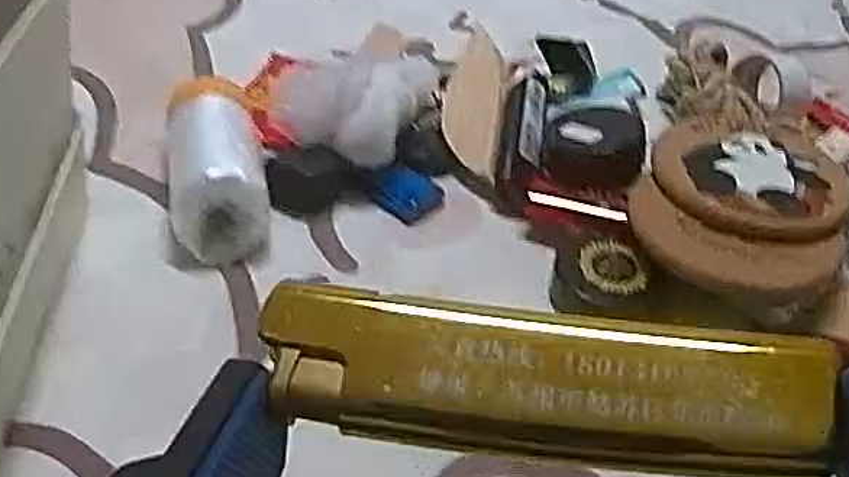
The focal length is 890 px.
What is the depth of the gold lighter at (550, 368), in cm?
11.6
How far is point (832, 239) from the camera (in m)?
0.376
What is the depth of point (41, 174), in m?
0.294
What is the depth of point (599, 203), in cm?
39.7
